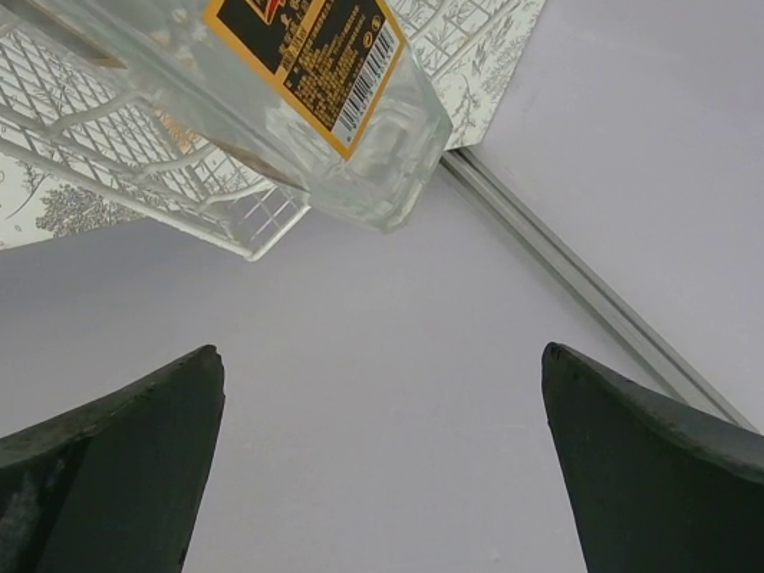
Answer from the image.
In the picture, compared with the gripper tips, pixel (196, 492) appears lower.
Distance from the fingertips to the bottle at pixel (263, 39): 85 mm.
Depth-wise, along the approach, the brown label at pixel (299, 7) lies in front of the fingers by 63 mm.
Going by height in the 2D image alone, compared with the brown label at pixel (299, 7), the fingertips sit lower.
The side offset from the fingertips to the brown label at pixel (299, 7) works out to 20 mm to the left.
